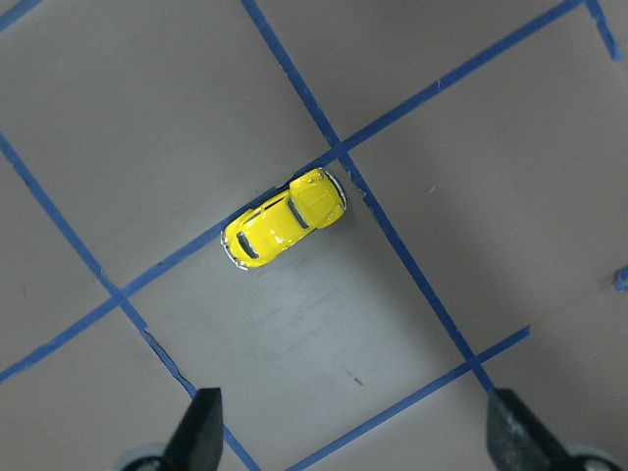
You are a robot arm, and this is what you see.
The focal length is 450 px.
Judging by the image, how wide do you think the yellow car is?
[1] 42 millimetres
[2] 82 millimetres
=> [1]
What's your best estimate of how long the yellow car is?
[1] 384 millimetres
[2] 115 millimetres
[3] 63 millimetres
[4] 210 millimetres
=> [2]
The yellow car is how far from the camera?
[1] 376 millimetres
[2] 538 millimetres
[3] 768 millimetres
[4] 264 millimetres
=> [1]
